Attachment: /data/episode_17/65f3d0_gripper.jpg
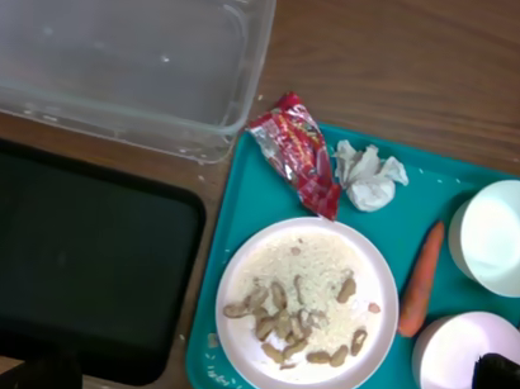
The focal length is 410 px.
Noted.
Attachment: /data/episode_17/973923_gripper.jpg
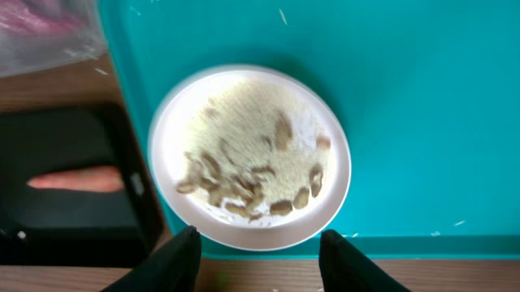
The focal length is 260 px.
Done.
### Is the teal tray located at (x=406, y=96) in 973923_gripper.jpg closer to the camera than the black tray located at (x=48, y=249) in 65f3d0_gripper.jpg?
yes

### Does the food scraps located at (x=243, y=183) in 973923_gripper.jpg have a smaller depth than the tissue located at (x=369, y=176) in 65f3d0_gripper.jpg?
yes

